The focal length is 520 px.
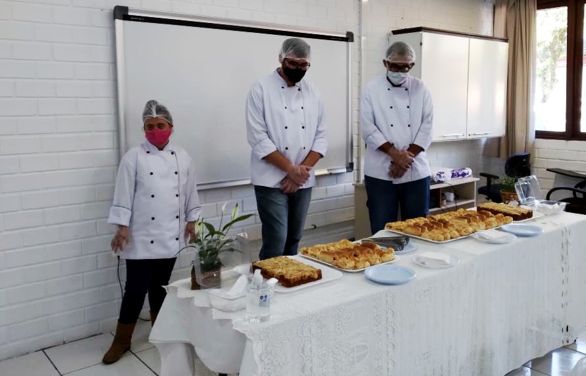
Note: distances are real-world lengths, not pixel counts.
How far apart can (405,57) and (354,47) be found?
1.24m

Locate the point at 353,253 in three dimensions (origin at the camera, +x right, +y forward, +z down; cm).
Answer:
(25, 213, 27)

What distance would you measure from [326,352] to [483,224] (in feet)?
4.15

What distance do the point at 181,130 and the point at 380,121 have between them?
132 centimetres

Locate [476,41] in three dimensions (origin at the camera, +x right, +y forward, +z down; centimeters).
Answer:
(182, 520, -146)

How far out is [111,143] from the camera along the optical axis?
126 inches

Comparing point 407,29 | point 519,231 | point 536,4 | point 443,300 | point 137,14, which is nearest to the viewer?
point 443,300

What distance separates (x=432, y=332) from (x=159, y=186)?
1611 mm

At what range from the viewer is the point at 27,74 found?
2881 mm

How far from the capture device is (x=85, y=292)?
10.5 feet

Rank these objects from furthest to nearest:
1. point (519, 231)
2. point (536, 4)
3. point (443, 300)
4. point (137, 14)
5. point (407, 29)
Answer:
point (536, 4)
point (407, 29)
point (137, 14)
point (519, 231)
point (443, 300)

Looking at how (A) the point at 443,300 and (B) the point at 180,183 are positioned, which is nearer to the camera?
(A) the point at 443,300

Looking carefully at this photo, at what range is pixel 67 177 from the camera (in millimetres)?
3062

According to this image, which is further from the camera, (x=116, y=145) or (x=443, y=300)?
(x=116, y=145)

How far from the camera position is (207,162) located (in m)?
3.61

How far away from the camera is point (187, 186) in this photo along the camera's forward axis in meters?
3.01

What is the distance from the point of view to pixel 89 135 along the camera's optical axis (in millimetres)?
3115

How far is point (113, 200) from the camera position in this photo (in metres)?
2.92

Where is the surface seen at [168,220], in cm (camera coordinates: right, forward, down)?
(-69, 289, 18)

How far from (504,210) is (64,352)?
8.67 feet

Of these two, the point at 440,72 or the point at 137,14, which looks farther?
the point at 440,72

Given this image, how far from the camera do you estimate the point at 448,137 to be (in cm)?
503

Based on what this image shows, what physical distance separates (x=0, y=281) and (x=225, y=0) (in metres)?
2.26
